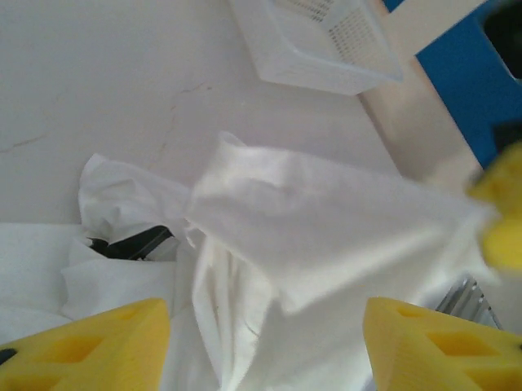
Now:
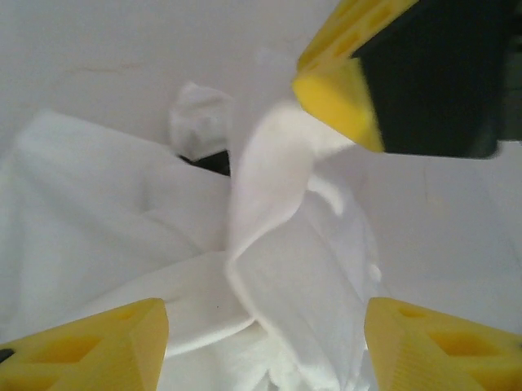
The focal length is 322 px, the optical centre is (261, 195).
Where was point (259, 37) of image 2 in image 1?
[160, 92]
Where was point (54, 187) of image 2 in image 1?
out of view
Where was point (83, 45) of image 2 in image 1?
out of view
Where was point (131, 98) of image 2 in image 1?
[30, 179]
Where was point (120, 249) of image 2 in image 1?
hidden
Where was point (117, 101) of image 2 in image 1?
[14, 184]
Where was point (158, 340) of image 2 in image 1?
on the gripper
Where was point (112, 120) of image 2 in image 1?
[11, 207]
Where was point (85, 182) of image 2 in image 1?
out of view
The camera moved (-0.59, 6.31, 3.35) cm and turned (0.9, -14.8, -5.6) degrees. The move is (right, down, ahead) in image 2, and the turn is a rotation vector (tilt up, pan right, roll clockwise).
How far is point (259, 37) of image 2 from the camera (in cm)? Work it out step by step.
Same point in image 1: (160, 92)
Lens distortion: small
Corrected for the turn = (160, 92) rotated by (-0.9, 14.8, 5.6) degrees = (256, 97)
Shift in y = 97 − 37 = 60 px
Pixels from centre = 97 − 195 = -98 px
Depth = (focal length × move down − pixels from centre × move ahead) ÷ shift = (322 × 6.31 − (-98) × 3.35) ÷ 60 = (2031.82 − (-328.3)) ÷ 60 = 2360.12 ÷ 60 = 39.3 cm
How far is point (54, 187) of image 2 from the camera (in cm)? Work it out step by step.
Same point in image 1: out of view, so can't triangulate
Depth ≈ 24.0 cm
